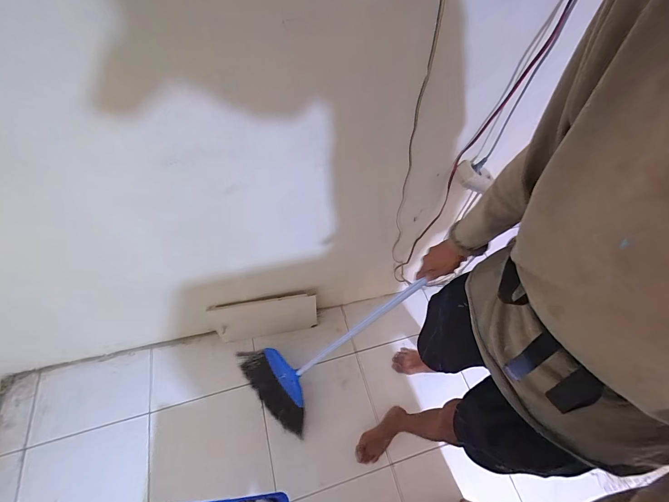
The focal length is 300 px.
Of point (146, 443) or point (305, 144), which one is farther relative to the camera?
point (146, 443)

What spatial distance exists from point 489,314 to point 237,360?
3.414ft

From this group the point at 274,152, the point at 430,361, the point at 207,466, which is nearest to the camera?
the point at 274,152

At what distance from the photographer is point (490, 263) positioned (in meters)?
0.516

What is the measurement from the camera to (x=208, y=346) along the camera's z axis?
1.242 m

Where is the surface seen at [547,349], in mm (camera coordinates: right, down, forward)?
(247, 114, 349)

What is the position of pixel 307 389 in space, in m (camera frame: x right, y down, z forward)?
(-0.104, 0.542, 1.181)

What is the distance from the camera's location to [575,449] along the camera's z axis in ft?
1.348

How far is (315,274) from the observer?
113.0cm

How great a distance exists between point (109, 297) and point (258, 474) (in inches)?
29.98

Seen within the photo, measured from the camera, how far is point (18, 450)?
1020 millimetres

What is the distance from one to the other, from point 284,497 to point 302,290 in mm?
623

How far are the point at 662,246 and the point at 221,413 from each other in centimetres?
127.2

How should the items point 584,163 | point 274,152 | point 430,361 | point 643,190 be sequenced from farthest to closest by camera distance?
1. point 430,361
2. point 274,152
3. point 584,163
4. point 643,190

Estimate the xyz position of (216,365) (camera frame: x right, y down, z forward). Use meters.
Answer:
(-0.474, 0.457, 1.207)

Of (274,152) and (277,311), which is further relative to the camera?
(277,311)

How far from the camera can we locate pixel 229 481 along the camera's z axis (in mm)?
1007

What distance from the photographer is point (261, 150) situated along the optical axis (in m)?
0.576

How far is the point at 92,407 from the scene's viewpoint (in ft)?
3.619

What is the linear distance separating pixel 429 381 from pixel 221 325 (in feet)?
2.808

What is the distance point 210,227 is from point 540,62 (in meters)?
0.732

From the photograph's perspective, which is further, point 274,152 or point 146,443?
point 146,443

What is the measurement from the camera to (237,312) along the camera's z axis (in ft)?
3.689
